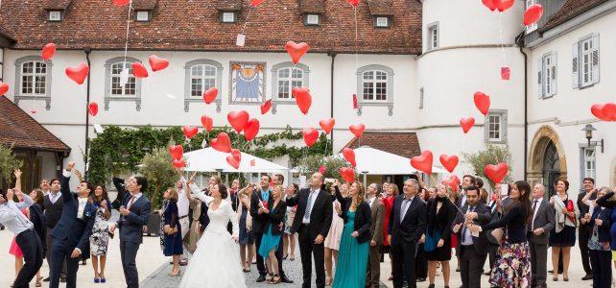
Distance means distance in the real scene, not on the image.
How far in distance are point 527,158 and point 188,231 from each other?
58.8 feet

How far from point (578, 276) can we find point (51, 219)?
32.4ft

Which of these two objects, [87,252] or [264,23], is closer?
[87,252]

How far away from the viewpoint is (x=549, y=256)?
61.5 feet

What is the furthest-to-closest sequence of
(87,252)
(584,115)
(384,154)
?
(584,115)
(384,154)
(87,252)

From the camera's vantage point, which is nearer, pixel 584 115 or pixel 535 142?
pixel 584 115

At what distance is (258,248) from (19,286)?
476 cm

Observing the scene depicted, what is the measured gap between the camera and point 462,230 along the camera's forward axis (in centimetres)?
1232

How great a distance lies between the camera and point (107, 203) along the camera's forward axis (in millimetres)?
13914

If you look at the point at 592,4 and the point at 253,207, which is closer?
the point at 253,207

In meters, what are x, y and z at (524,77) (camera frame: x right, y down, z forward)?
(8.31, -2.56, 30.00)

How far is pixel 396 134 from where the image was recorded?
1325 inches

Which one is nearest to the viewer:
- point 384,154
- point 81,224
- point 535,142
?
point 81,224

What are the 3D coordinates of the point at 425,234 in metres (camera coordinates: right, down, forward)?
(2.05, 1.58, 13.63)

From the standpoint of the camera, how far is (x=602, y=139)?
23.4m

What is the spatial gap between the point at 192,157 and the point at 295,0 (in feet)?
57.3

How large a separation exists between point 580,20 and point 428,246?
13652mm

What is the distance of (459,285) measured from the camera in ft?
46.4

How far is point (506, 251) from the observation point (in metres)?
11.3

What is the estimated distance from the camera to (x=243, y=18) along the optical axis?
3428 cm

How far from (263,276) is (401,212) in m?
3.16

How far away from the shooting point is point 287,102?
33.8m

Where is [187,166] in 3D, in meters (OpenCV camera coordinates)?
(-2.86, 0.54, 18.55)
